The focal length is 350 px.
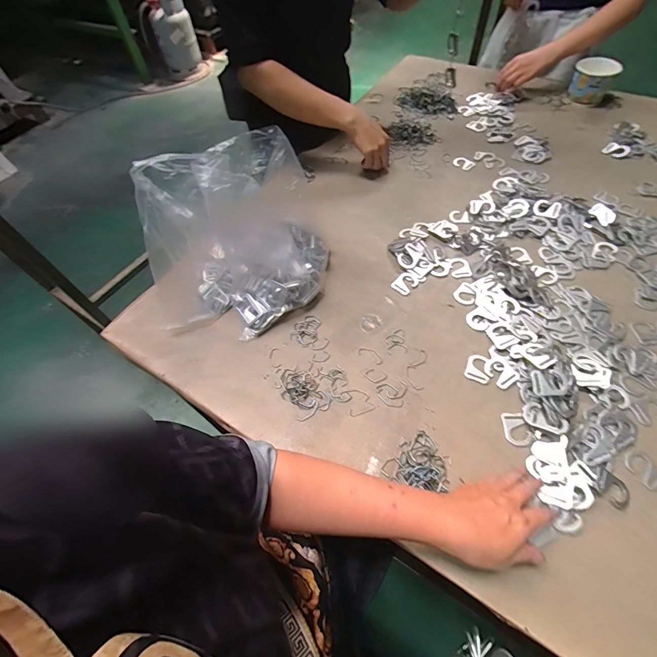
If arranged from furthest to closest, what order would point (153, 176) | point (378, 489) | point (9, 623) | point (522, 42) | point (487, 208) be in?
point (522, 42) → point (487, 208) → point (153, 176) → point (378, 489) → point (9, 623)

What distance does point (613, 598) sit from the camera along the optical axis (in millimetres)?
373

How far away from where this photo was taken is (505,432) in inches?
18.66

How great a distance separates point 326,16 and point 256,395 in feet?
2.732

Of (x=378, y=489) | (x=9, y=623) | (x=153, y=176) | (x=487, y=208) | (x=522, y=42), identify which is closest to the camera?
(x=9, y=623)

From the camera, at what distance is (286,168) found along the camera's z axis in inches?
21.77

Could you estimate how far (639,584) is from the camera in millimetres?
380

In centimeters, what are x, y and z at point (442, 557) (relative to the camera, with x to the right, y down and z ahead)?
(13.1, 26.4, 40.0)

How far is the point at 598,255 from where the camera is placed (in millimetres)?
634

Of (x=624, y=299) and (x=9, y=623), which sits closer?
(x=9, y=623)

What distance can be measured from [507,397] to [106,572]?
49.0cm

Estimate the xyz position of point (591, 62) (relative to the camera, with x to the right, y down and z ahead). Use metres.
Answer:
(0.677, -0.683, 0.896)

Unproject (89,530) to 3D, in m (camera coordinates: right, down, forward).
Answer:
(-0.124, 0.105, 0.181)

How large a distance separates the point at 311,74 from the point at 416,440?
0.868m

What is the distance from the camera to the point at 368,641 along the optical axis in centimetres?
87.7

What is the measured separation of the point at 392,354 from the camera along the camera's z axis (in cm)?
54.9

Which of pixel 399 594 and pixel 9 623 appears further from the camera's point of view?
pixel 399 594

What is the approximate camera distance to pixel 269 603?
0.942ft

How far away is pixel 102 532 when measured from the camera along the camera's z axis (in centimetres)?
18.3

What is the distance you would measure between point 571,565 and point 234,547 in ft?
1.230

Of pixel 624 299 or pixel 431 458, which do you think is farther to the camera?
pixel 624 299

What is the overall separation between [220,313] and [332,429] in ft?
0.944

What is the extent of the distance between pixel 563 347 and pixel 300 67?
2.667 ft
